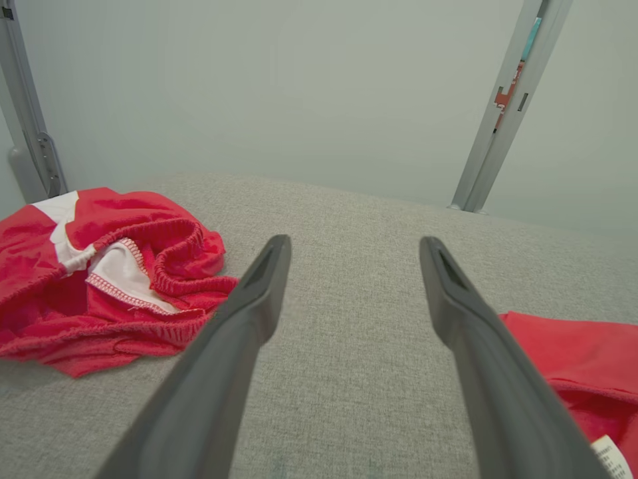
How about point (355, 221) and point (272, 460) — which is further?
point (355, 221)

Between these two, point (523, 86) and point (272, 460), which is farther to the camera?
point (523, 86)

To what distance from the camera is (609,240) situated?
411 millimetres

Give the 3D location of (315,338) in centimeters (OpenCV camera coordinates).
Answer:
(-0.2, 6.7, 22.5)

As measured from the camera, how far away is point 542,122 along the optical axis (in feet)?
1.969

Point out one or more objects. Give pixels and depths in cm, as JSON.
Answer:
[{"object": "jersey", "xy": [637, 359], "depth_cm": 19.7}]

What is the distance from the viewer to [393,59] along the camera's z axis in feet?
1.922

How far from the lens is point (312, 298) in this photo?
0.253 meters

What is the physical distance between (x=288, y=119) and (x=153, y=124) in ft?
1.001

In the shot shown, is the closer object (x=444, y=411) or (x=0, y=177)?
(x=444, y=411)

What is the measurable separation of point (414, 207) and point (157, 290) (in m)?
0.311

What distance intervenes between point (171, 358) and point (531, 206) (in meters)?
0.768

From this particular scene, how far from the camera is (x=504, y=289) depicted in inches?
11.08

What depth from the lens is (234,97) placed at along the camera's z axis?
673 mm

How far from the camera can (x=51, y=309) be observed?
210mm

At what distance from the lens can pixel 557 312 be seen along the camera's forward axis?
26.5cm

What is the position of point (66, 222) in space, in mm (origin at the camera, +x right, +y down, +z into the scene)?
(-194, -13, 261)

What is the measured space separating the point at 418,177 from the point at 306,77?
0.313 metres
